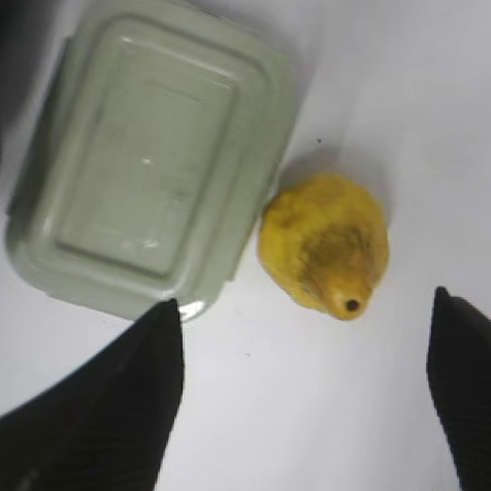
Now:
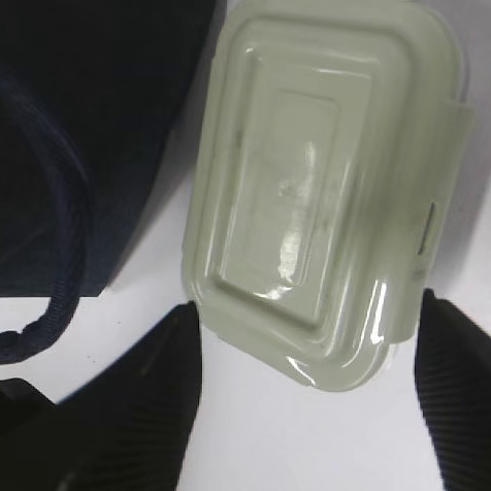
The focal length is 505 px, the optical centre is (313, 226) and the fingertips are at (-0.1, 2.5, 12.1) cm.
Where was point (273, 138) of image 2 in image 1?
[139, 122]
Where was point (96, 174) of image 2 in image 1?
out of view
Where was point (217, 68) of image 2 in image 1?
[74, 49]
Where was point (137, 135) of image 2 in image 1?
out of view
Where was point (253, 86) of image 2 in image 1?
[123, 73]
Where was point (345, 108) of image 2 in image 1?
[208, 109]
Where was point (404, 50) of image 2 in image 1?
[262, 78]
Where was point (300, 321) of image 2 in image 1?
[151, 272]
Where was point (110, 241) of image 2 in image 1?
out of view
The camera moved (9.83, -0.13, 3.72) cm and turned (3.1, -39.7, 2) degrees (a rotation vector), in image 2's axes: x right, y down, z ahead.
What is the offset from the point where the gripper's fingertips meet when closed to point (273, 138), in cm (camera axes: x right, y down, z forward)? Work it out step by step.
Same point in image 1: (139, 122)
Lens distortion: small
Without the rotation = (139, 122) rotated by (-3.1, 39.7, -2) degrees = (500, 150)
Disparity in x = 500 - 273 = 227 px
Pixels from centre = 500 - 313 = 187 px
Depth = (focal length × move right - pixels from centre × move ahead) / disparity = (505 × 9.83 - 187 × 3.72) / 227 = (4964.15 - 695.64) / 227 = 4268.51 / 227 = 18.8 cm
Right of the camera = (x - centre x) × depth / focal length = (273 - 313) × 18.8 / 505 = -1.5 cm
Down from the camera = (y - centre y) × depth / focal length = (138 - 226) × 18.8 / 505 = -3.3 cm
Offset = (right, down, depth) - fingertips = (-1.5, -3.3, 18.8) - (-0.1, 2.5, 12.1) = (-1.4, -5.8, 6.7) cm
Would closing now pinch that exact spot? no
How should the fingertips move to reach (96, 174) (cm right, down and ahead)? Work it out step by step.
Same point in image 1: out of view, so can't triangulate
Estimated depth ≈ 25.0 cm
Right of the camera = (x - centre x) × depth / focal length = (96 - 313) × 25.0 / 505 = -10.7 cm
Down from the camera = (y - centre y) × depth / focal length = (174 - 226) × 25.0 / 505 = -2.6 cm
Offset = (right, down, depth) - fingertips = (-10.7, -2.6, 25.0) - (-0.1, 2.5, 12.1) = (-10.6, -5.1, 12.9) cm
Would closing now pinch that exact spot? no
